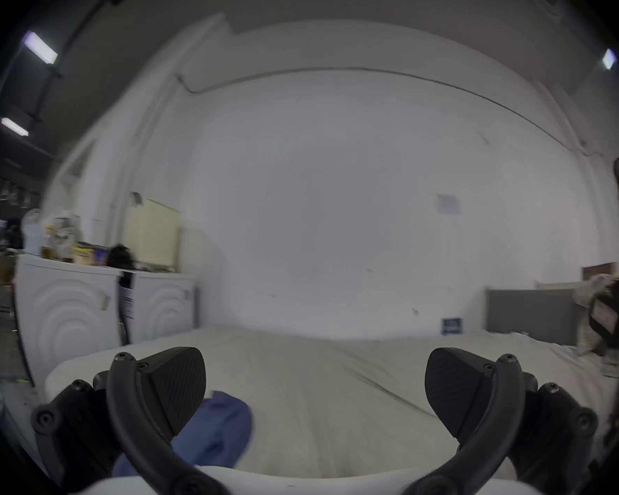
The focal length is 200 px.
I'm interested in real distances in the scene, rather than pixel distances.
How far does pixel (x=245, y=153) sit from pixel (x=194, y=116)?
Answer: About 1.16 m.
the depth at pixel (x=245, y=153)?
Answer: About 1.57 m.
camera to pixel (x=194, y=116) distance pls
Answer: About 1.80 m.
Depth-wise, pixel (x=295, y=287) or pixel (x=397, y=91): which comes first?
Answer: Pixel (x=295, y=287).
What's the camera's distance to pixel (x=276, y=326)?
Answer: About 1.28 m.
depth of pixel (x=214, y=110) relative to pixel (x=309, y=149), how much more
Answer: About 0.27 m.
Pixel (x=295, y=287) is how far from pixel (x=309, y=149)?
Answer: About 1.08 m.
